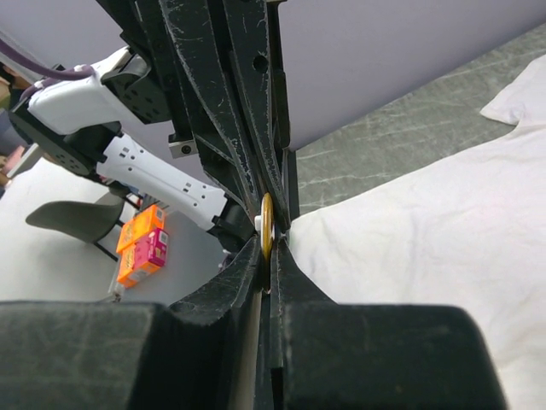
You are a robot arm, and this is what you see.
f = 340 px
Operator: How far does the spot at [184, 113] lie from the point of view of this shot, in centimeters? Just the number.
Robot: 20.7
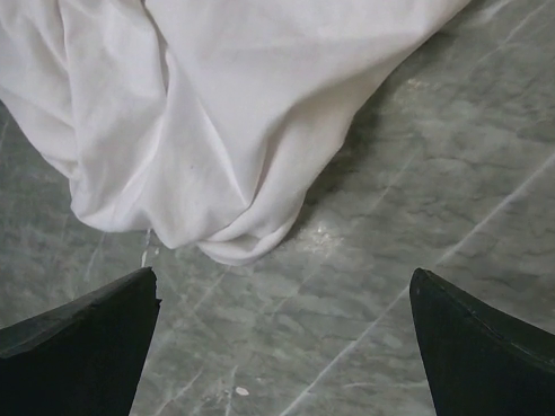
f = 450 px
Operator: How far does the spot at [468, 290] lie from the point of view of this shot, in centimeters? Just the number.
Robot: 19.6
